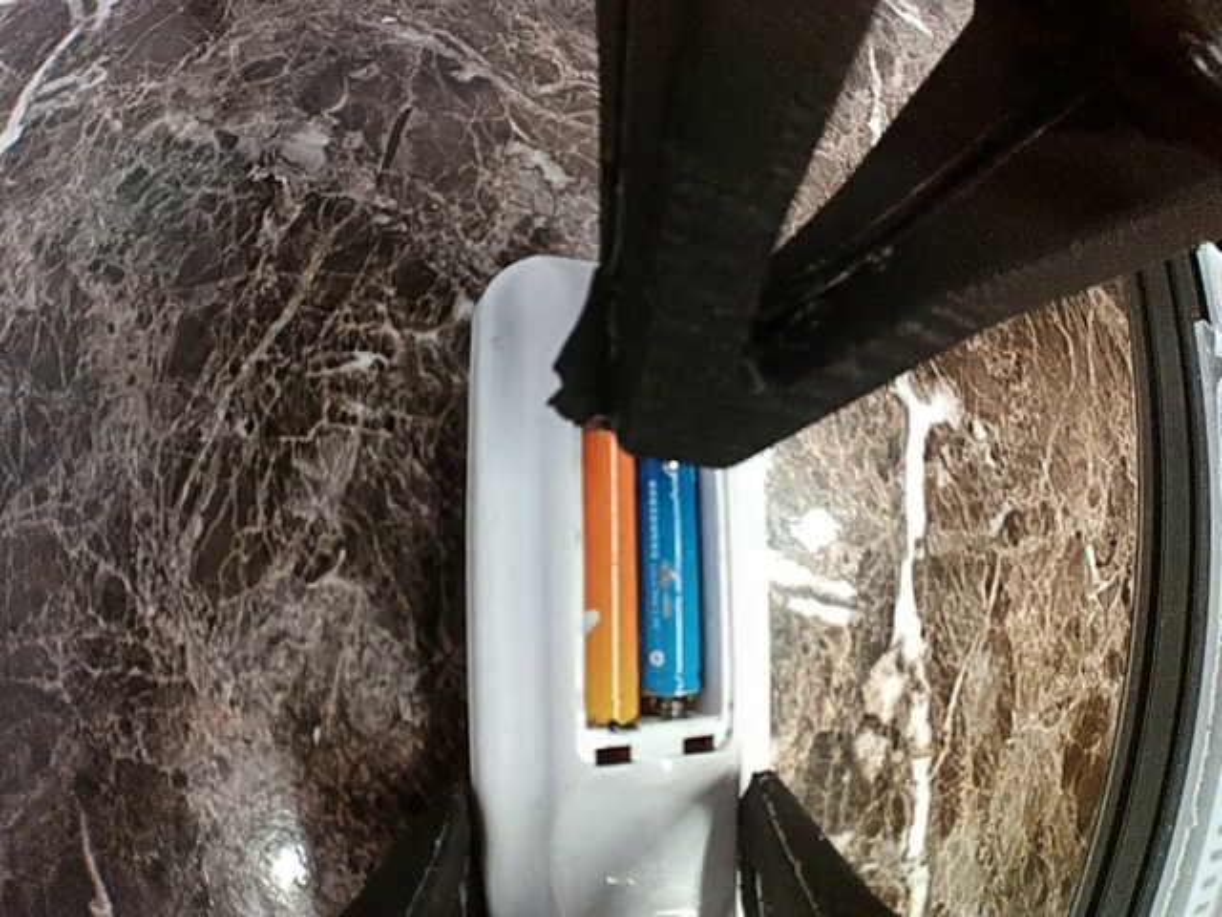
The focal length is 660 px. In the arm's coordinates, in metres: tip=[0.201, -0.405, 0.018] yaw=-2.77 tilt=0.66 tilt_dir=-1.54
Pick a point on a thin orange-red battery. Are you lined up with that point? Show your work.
Thin orange-red battery: at (613, 639)
Spot straight below the gripper: (610, 808)
Error right in the picture ≈ -0.001 m
Error up in the picture ≈ 0.027 m
Picture right, in the arm's axes = (cos(yaw), sin(yaw)) = (cos(-2.77), sin(-2.77)) = (-0.932, -0.363)
Picture up, in the arm's axes = (-sin(yaw), cos(yaw)) = (0.363, -0.932)
Move = error right · picture right + error up · picture up = -0.001 · (-0.932, -0.363) + 0.027 · (0.363, -0.932) = (0.011, -0.025) m
New position = tip + move = (0.201, -0.405) + (0.011, -0.025) = (0.212, -0.430) m
Distance to move = √(0.011² + (-0.025)²) = 0.027 m
Lined up (within 0.02 m)? 0.027 ≥ 0.02, so no
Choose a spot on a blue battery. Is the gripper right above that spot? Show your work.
Blue battery: at (673, 612)
Spot straight below the gripper: (610, 808)
Error right in the picture ≈ 0.007 m
Error up in the picture ≈ 0.032 m
Picture right, in the arm's axes = (cos(yaw), sin(yaw)) = (cos(-2.77), sin(-2.77)) = (-0.932, -0.363)
Picture up, in the arm's axes = (-sin(yaw), cos(yaw)) = (0.363, -0.932)
Move = error right · picture right + error up · picture up = 0.007 · (-0.932, -0.363) + 0.032 · (0.363, -0.932) = (0.005, -0.032) m
New position = tip + move = (0.201, -0.405) + (0.005, -0.032) = (0.206, -0.437) m
Distance to move = √(0.005² + (-0.032)²) = 0.032 m
Lined up (within 0.02 m)? 0.032 ≥ 0.02, so no
